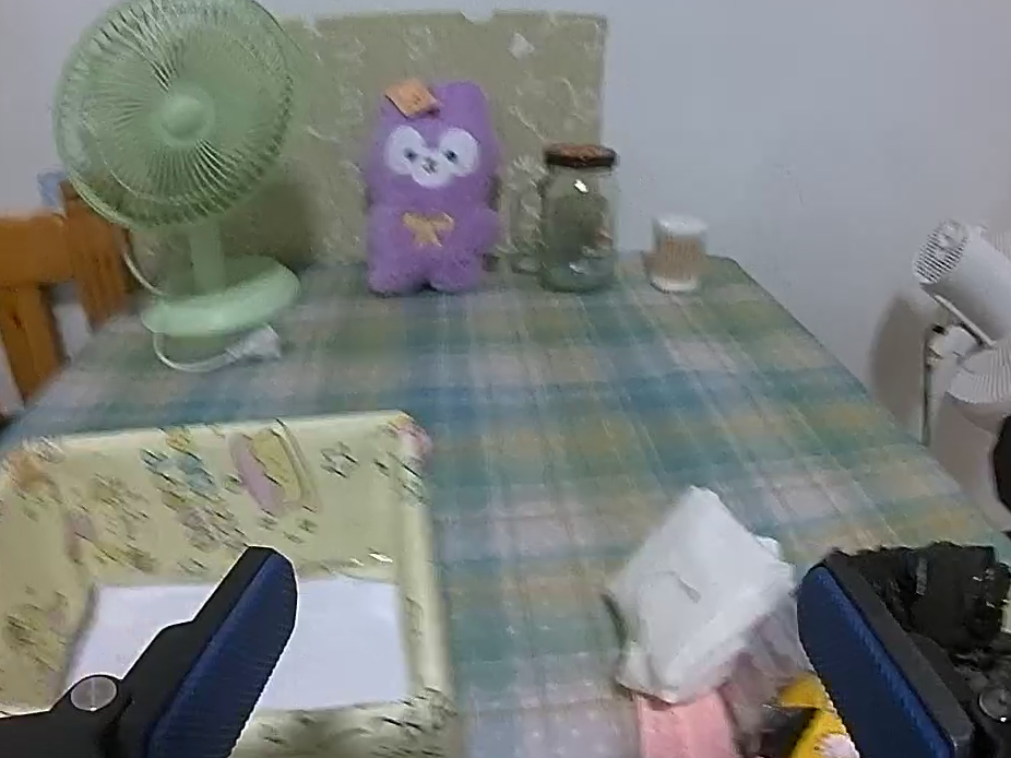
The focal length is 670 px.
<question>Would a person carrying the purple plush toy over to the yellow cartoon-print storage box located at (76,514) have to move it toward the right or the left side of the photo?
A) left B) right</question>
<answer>A</answer>
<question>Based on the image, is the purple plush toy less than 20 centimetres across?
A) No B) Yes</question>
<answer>B</answer>
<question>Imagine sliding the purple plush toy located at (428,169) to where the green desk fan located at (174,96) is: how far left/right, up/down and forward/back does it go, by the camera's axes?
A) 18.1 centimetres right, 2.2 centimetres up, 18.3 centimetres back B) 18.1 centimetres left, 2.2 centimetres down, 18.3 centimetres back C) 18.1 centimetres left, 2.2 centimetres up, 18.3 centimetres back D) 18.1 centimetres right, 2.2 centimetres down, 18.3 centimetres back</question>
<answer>C</answer>
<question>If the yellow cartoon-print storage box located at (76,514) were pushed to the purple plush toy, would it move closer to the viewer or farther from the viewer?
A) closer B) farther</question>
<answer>B</answer>
